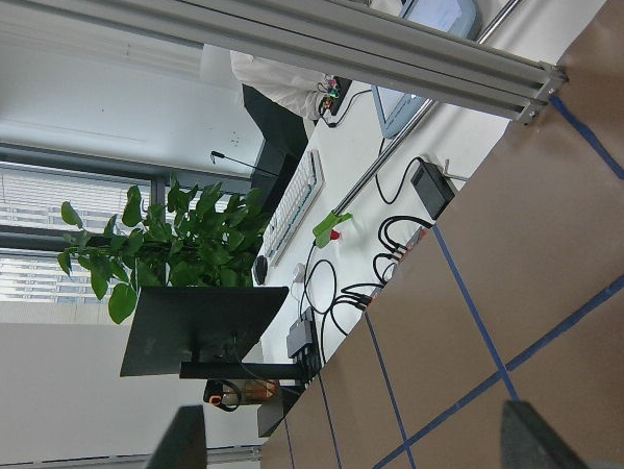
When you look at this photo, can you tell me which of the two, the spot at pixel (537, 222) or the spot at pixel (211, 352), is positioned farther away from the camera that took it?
the spot at pixel (211, 352)
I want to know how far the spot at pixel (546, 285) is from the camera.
roughly 52.8 centimetres
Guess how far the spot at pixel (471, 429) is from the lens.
roughly 61.1 centimetres
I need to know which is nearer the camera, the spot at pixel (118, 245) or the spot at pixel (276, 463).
the spot at pixel (276, 463)
